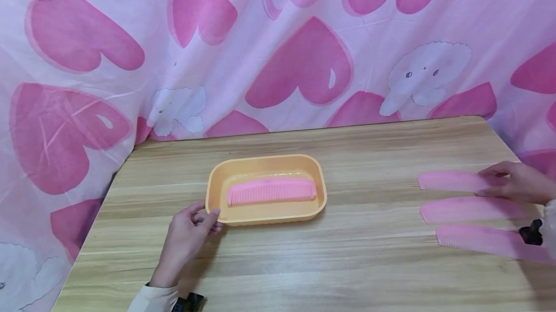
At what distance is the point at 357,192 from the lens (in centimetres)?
51.4

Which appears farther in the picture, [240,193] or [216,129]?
[216,129]

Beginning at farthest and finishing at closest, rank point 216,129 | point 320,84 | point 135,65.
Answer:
point 216,129
point 320,84
point 135,65

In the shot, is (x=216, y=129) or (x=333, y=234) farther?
(x=216, y=129)

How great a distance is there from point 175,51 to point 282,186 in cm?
37.8

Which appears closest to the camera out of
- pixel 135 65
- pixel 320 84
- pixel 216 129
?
pixel 135 65

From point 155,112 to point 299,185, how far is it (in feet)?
1.277

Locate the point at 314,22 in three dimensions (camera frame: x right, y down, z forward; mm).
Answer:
(69, -279, 435)

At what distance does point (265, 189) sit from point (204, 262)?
200 millimetres

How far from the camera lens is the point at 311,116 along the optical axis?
61.2cm

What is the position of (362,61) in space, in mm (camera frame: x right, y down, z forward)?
(183, -227, 500)

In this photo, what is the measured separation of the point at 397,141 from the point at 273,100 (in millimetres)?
344

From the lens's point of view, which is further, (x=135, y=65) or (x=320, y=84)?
(x=320, y=84)

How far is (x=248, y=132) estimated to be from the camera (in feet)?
2.100

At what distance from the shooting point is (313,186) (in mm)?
497

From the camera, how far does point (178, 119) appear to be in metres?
0.608

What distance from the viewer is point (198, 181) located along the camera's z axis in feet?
1.839

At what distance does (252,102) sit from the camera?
566 mm

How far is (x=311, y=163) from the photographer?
50.2 cm

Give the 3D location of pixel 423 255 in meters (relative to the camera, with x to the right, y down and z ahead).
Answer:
(0.274, 0.209, 0.424)

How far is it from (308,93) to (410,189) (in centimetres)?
34.0

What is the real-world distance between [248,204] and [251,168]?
0.290 ft

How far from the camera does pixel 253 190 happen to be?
1.666 ft
